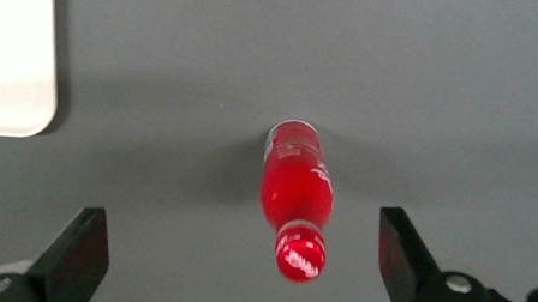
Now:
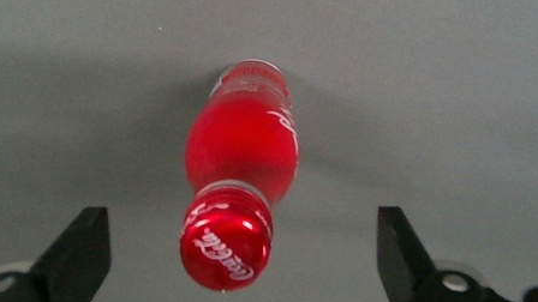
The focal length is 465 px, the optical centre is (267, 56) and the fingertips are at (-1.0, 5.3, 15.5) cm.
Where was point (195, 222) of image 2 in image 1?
[283, 248]
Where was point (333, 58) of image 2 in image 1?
[348, 111]
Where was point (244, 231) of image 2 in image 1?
[309, 250]
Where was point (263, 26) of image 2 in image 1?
[295, 95]
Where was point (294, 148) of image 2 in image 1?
[330, 190]
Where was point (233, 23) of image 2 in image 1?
[273, 95]
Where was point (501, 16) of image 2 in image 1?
[467, 67]
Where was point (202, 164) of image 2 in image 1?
[276, 210]
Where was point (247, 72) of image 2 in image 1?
[290, 135]
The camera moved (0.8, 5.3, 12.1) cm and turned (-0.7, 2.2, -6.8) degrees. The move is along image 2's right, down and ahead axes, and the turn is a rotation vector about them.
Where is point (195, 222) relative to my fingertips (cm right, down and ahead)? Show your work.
Match in image 1: (283, 248)
Lens distortion: small
Corrected for the turn = (283, 248) rotated by (0.7, -2.2, 6.8) degrees = (243, 241)
Disparity in x = 243 − 195 = 48 px
Pixels from centre = 243 − 267 = -24 px
Depth = (focal length × move right − pixels from centre × move ahead) ÷ disparity = (465 × 0.8 − (-24) × 12.1) ÷ 48 = (372 − (-290.4)) ÷ 48 = 662.4 ÷ 48 = 13.8 cm
Right of the camera = (x − centre x) × depth ÷ focal length = (195 − 267) × 13.8 ÷ 465 = -2.1 cm
Down from the camera = (y − centre y) × depth ÷ focal length = (222 − 56) × 13.8 ÷ 465 = 4.9 cm
Offset = (right, down, depth) − fingertips = (-2.1, 4.9, 13.8) − (-1.0, 5.3, 15.5) = (-1.1, -0.4, -1.7) cm
Is that point where the fingertips would close? yes
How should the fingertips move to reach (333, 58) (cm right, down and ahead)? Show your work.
Match in image 1: (348, 111)
Lens distortion: small
Corrected for the turn = (348, 111) rotated by (0.7, -2.2, 6.8) degrees = (323, 113)
Disparity in y = 113 − 58 = 55 px
Pixels from centre = 113 − 56 = 57 px
Depth = (focal length × move down − pixels from centre × move ahead) ÷ disparity = (465 × 5.3 − 57 × 12.1) ÷ 55 = (2464.5 − 689.7) ÷ 55 = 1774.8 ÷ 55 = 32.3 cm
Right of the camera = (x − centre x) × depth ÷ focal length = (333 − 267) × 32.3 ÷ 465 = 4.6 cm
Down from the camera = (y − centre y) × depth ÷ focal length = (58 − 56) × 32.3 ÷ 465 = 0.1 cm
Offset = (right, down, depth) − fingertips = (4.6, 0.1, 32.3) − (-1.0, 5.3, 15.5) = (5.6, -5.2, 16.8) cm
Is that point where the fingertips would close? no
